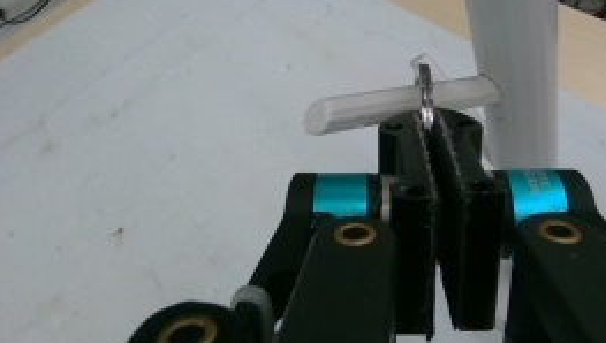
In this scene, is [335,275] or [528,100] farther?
[528,100]

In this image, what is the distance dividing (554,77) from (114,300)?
0.270m

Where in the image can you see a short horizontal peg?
(369, 109)

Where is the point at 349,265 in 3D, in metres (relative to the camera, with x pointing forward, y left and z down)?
(0.065, -0.006, 0.012)

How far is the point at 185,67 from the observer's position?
0.413 meters

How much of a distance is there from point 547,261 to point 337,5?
358 millimetres

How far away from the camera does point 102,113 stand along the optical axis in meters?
0.416

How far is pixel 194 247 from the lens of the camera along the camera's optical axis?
0.305 m

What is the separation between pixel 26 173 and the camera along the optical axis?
1.326 feet

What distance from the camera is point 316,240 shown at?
0.070 m

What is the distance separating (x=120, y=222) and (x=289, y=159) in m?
0.115

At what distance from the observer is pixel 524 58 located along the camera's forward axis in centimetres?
10.4

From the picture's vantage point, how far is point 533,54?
10.3 centimetres

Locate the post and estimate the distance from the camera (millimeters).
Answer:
(503, 8), 96 millimeters

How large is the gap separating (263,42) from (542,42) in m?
0.314

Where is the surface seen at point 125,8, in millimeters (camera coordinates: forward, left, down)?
(507, 171, -161)

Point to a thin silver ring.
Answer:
[420,81]

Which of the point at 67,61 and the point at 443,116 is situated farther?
the point at 67,61

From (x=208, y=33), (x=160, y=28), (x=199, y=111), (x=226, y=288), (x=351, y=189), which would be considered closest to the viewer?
(x=351, y=189)

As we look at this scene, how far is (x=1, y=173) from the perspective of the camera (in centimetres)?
41.6
